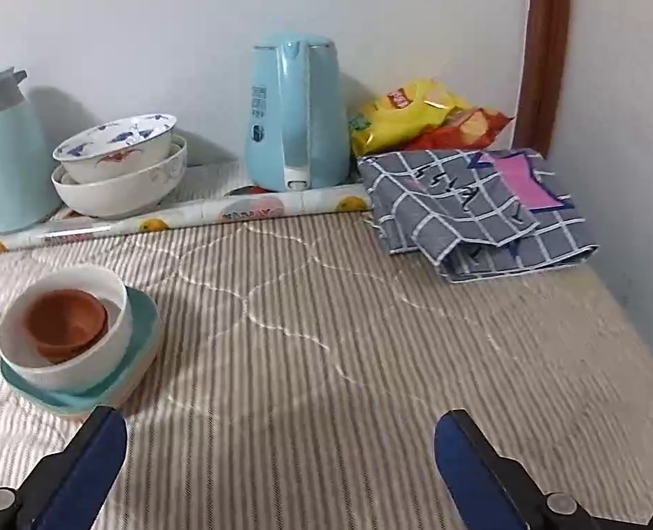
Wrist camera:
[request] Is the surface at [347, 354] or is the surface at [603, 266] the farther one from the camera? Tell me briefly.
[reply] Farther: the surface at [603, 266]
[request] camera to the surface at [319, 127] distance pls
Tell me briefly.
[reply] 20.4 in or so.
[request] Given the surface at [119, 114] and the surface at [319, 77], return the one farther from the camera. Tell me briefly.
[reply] The surface at [119, 114] is more distant.
